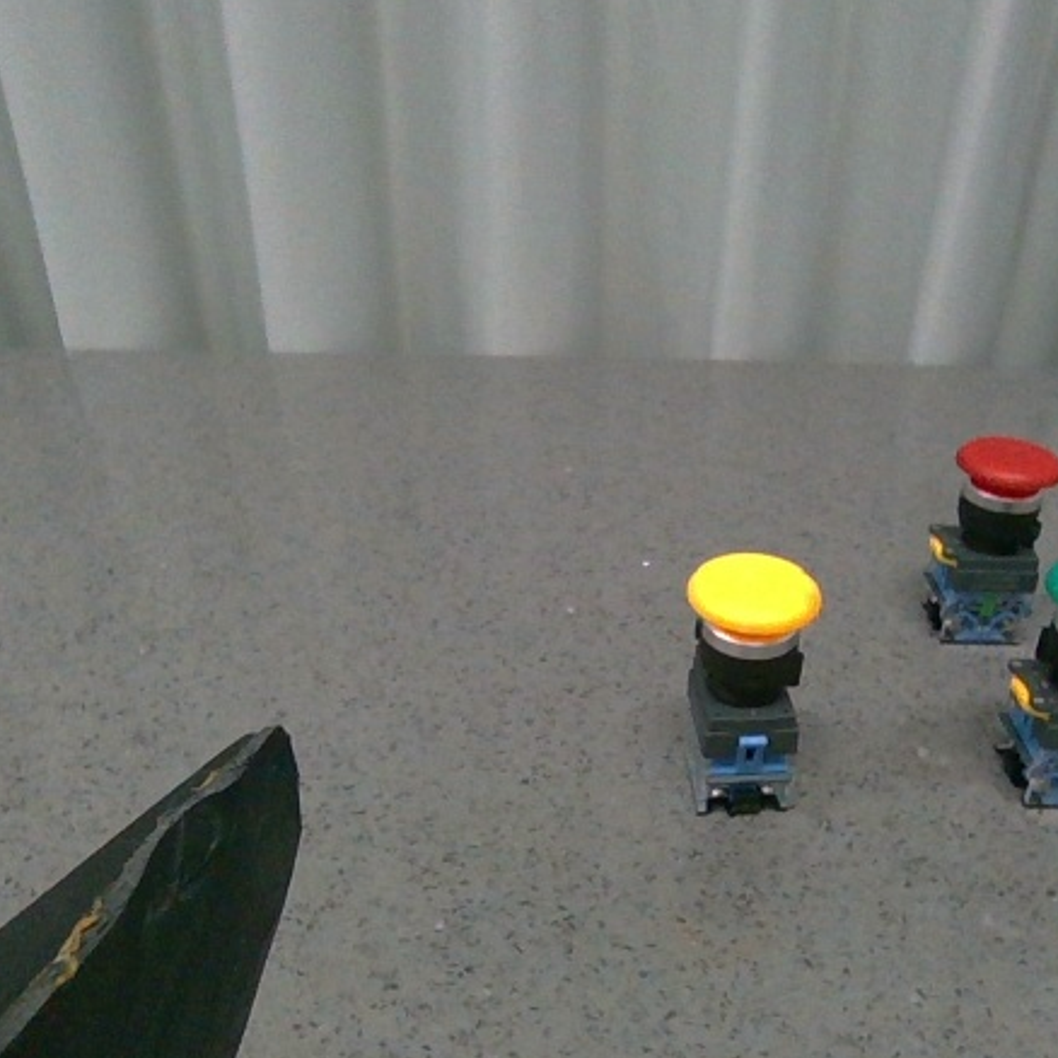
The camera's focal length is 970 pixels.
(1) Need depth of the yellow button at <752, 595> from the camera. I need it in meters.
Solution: 0.278 meters
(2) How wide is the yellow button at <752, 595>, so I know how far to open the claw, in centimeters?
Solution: 3.7 centimeters
